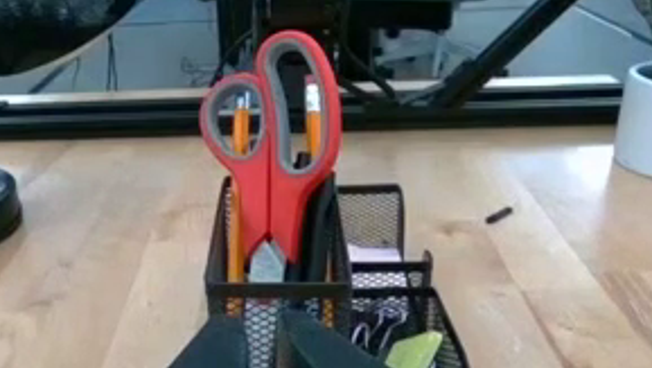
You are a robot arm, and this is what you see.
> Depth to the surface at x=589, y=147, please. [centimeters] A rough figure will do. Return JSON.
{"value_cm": 67}
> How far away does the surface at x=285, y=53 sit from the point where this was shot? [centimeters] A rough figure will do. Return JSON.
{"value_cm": 32}
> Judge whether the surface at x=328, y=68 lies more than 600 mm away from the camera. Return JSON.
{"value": false}
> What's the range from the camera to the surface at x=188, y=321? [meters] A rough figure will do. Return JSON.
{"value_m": 0.41}
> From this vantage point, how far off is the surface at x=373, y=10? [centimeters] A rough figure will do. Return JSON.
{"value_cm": 110}
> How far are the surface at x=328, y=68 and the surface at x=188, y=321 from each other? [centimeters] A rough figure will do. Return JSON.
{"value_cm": 18}
